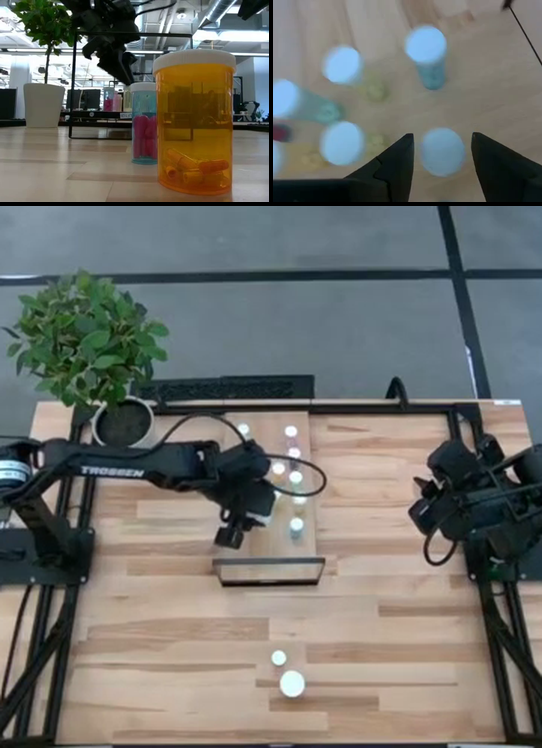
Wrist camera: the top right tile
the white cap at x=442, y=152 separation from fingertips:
0.7cm
